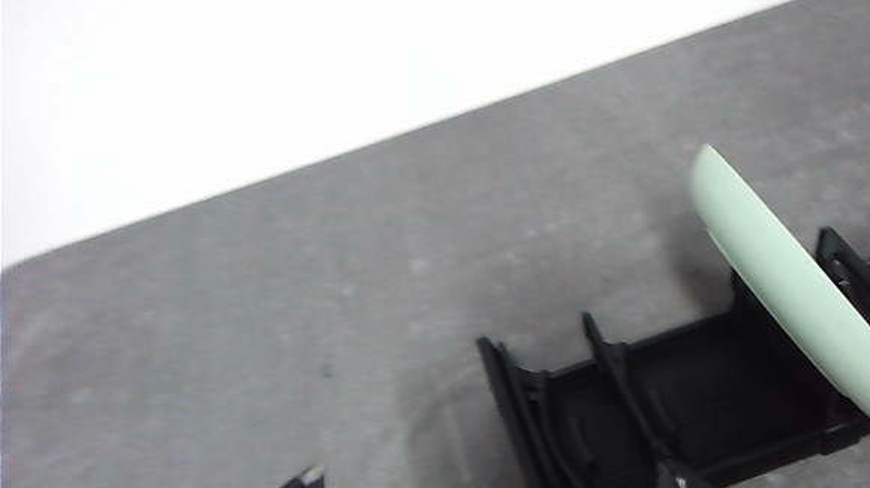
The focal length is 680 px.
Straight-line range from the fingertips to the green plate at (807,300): 0.23 m.
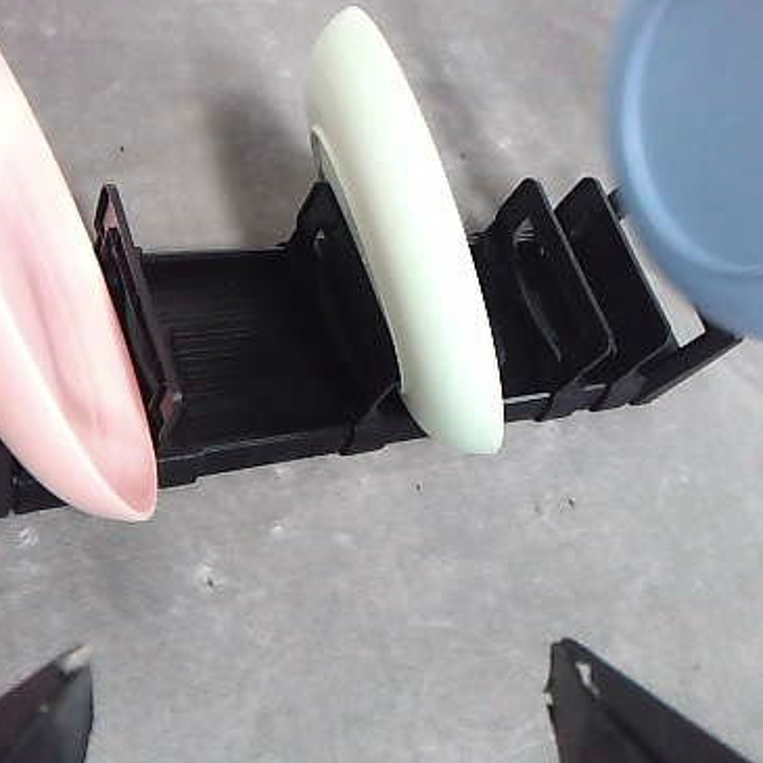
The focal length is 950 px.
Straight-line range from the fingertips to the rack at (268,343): 0.37 m.
